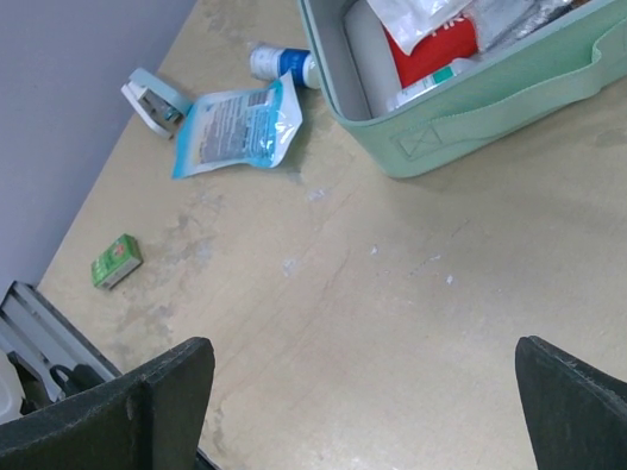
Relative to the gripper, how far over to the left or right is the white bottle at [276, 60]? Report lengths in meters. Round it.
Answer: 0.09 left
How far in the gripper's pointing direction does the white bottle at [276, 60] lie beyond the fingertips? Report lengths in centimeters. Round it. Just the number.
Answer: 40
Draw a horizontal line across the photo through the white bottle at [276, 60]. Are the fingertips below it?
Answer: yes
